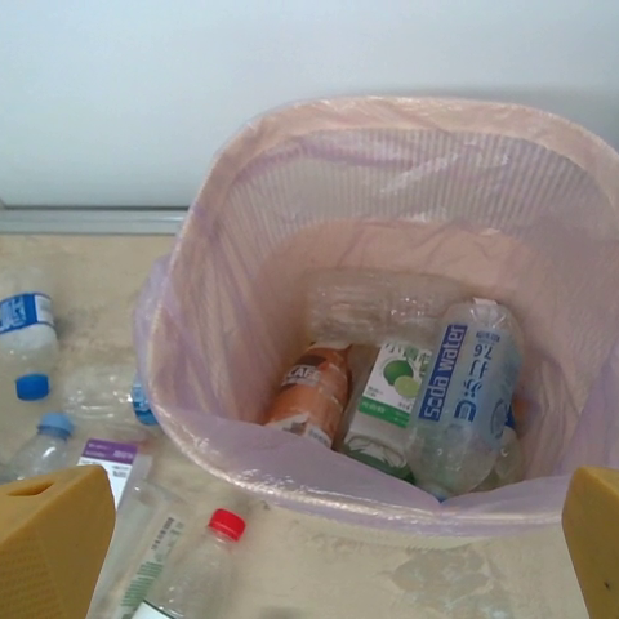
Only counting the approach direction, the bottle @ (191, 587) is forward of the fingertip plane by 20.1 cm.
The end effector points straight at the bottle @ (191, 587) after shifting 12.2 cm left and 32.7 cm down.
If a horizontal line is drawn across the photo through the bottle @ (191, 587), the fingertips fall above it.
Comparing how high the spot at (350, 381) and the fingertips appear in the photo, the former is higher.
